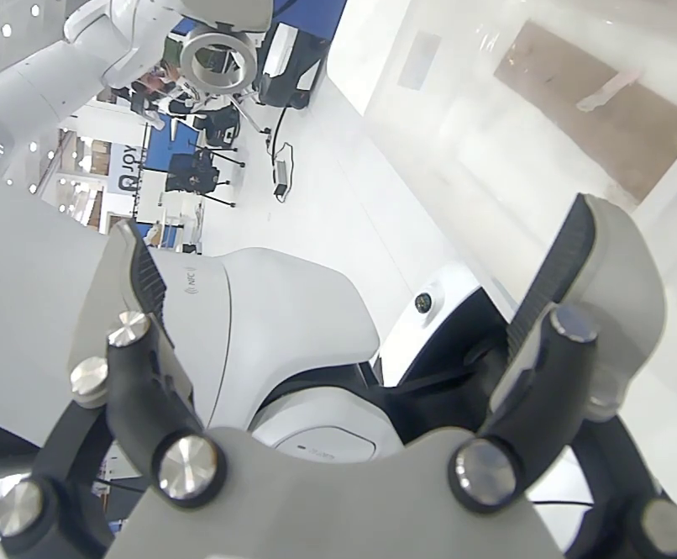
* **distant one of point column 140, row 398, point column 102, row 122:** point column 102, row 122
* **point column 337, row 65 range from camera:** 0.68 metres
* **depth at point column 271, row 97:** 2.26 metres
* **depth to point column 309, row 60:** 2.23 metres
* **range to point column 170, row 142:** 3.52 metres
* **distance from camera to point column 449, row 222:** 0.34 metres
